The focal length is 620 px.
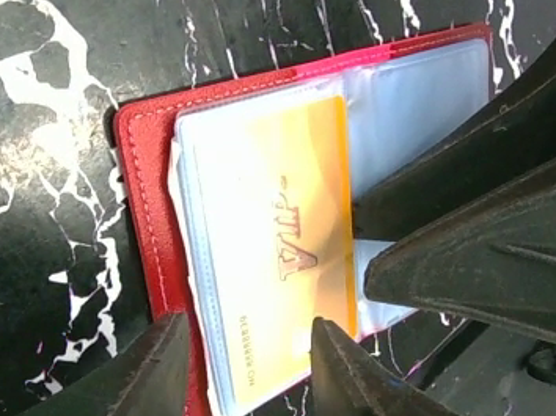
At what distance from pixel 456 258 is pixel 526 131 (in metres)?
0.054

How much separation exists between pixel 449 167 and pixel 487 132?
15mm

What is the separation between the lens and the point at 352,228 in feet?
0.672

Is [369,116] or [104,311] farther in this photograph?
[369,116]

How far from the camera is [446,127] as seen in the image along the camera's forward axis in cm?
22.5

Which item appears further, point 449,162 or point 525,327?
point 449,162

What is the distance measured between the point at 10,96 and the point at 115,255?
1.85 inches

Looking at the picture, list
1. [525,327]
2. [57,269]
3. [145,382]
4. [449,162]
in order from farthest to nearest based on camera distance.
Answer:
[449,162] → [525,327] → [57,269] → [145,382]

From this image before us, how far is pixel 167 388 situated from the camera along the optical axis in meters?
0.107

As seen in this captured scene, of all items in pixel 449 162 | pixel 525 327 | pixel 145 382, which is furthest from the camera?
pixel 449 162

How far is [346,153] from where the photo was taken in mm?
194

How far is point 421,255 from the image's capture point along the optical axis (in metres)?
0.167

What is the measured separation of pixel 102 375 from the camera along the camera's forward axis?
0.322 feet

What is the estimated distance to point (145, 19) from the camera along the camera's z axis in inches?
6.01

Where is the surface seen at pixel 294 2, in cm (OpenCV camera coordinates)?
(0.5, -5.9, 18.2)

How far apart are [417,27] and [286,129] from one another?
0.246 ft

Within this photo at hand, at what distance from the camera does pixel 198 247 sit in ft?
0.546

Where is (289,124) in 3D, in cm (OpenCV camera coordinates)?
(0.3, -2.3, 17.8)

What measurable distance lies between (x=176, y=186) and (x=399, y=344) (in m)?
0.137

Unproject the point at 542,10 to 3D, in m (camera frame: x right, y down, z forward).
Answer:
(0.113, -0.084, 0.274)

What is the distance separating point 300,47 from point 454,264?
78 millimetres

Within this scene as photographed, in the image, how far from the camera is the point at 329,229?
19.5cm

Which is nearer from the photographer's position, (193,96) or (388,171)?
(193,96)
